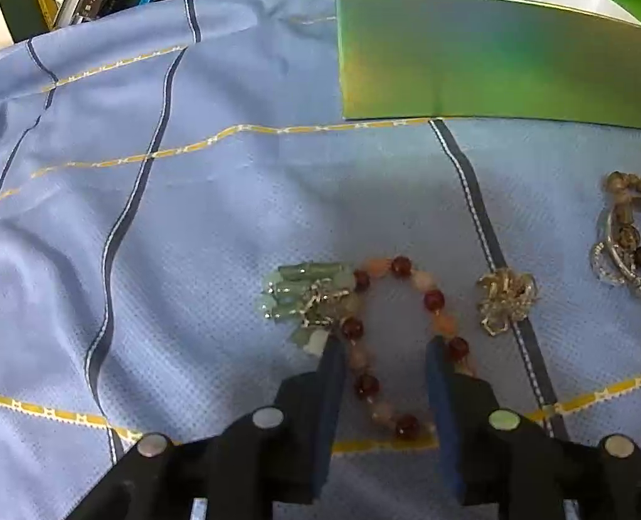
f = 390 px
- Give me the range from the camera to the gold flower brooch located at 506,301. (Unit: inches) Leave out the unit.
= 5.1
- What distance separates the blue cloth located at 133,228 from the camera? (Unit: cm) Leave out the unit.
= 17.2
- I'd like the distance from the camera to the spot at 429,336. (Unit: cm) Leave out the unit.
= 13.0
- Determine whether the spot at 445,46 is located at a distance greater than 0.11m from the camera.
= Yep
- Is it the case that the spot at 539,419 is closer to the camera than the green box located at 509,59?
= Yep
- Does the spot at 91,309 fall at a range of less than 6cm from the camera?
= Nope
